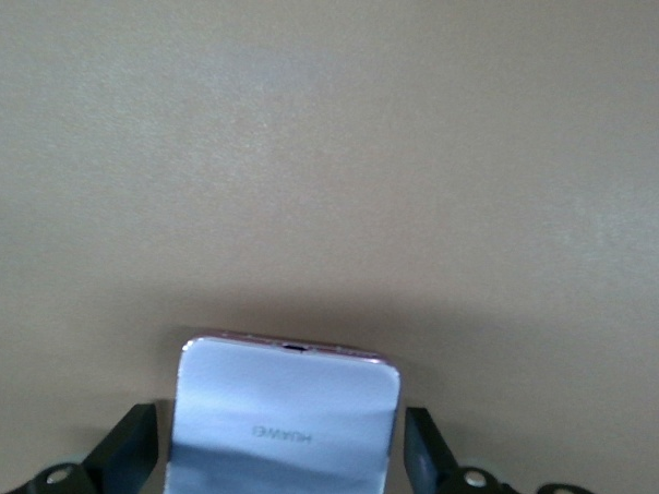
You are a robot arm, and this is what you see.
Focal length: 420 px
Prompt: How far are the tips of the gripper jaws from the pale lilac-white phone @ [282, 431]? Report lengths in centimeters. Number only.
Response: 2.6

